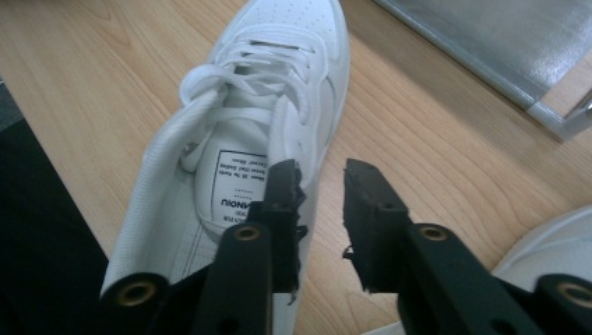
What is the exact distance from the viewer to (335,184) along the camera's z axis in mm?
215

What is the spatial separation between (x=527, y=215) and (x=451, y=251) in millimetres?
191

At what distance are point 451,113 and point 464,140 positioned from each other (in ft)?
0.079

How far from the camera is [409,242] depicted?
0.228ft

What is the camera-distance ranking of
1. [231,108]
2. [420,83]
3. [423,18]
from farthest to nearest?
[423,18] → [420,83] → [231,108]

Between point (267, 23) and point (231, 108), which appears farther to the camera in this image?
point (267, 23)

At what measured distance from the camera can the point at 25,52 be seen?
0.263 meters

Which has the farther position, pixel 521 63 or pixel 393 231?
pixel 521 63

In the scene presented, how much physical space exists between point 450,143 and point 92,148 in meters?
0.269

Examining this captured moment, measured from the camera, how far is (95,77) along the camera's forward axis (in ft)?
0.828

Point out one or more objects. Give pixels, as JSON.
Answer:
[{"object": "white sneaker", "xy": [270, 105]}]

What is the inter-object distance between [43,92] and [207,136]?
0.624 feet

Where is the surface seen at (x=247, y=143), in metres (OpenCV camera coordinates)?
(-0.024, -0.012, 0.152)

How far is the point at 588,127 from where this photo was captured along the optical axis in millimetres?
213

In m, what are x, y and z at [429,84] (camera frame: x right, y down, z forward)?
(0.110, -0.068, 0.249)

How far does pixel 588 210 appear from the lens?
0.179 meters

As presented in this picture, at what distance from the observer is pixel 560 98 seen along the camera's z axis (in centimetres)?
24.2

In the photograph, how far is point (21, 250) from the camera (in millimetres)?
266
